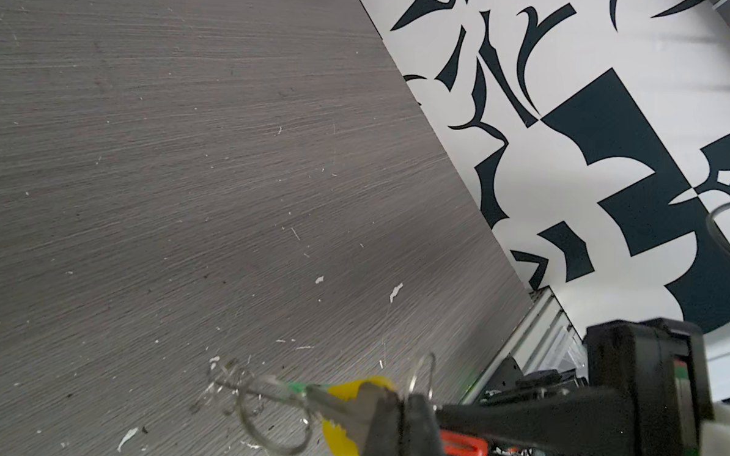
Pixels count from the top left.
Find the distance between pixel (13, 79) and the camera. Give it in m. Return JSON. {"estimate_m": 0.38}
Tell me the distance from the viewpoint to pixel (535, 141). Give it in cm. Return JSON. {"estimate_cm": 70}
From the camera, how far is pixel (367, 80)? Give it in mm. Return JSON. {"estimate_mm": 698}
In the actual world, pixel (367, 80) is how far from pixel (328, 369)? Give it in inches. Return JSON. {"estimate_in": 18}
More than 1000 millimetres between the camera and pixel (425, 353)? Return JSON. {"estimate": false}
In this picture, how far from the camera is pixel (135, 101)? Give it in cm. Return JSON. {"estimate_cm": 44}
